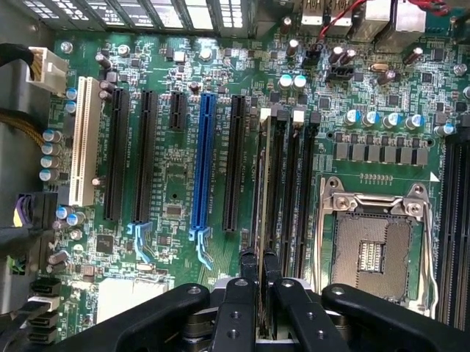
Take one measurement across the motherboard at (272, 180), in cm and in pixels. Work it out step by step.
True size ~ 27.5 cm
Edge pixels: (45, 185), (442, 178)
Apparent size = sqrt((442 - 45)**2 + (185 - 178)**2) = 397 px
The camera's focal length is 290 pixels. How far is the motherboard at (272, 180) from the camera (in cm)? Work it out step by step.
Depth = focal length * true size / apparent size = 290 * 27.5 / 397 = 20.1 cm
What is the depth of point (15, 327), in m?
0.17
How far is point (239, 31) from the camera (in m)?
0.19
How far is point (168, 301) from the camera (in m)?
0.10
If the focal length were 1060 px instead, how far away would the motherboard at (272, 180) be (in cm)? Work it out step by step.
Depth = focal length * true size / apparent size = 1060 * 27.5 / 397 = 73.4 cm
